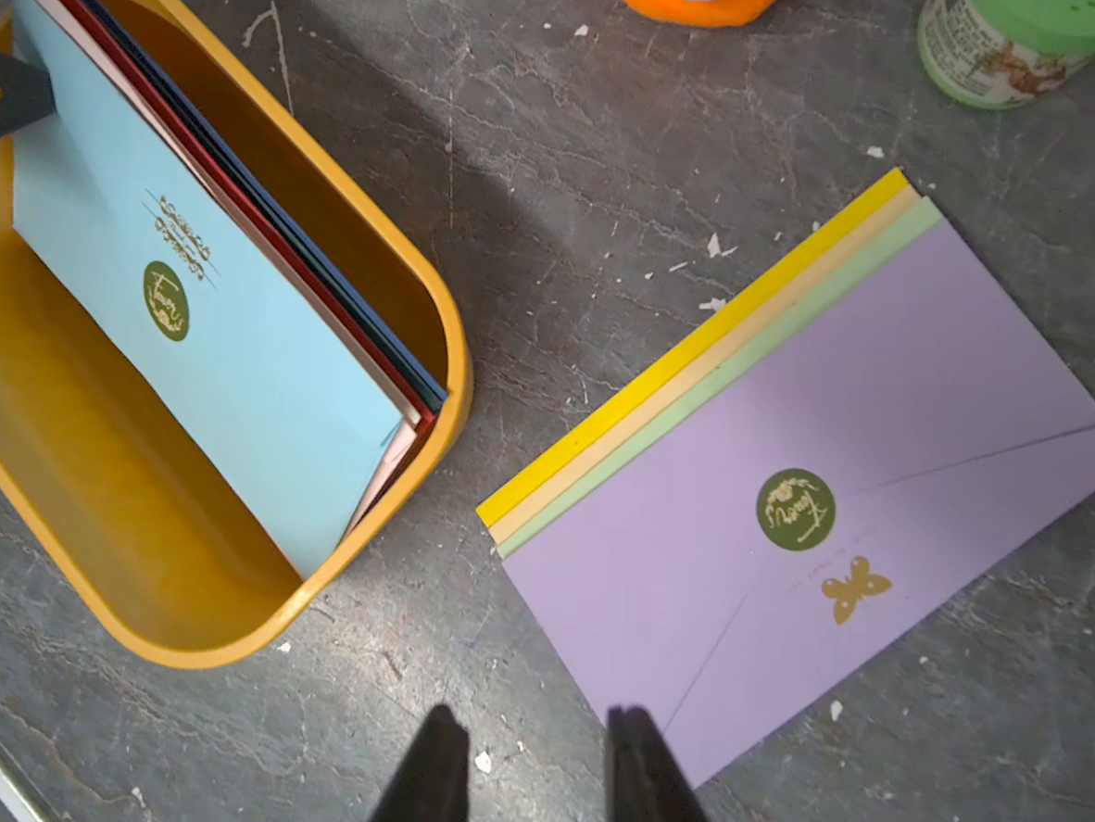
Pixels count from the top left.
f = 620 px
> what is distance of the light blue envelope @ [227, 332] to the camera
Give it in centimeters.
23.4 cm
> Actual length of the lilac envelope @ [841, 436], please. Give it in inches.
8.9 in
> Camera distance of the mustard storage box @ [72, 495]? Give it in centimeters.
24.2 cm
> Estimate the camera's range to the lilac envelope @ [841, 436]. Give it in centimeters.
25.2 cm
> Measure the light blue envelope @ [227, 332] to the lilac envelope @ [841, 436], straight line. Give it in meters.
0.243 m
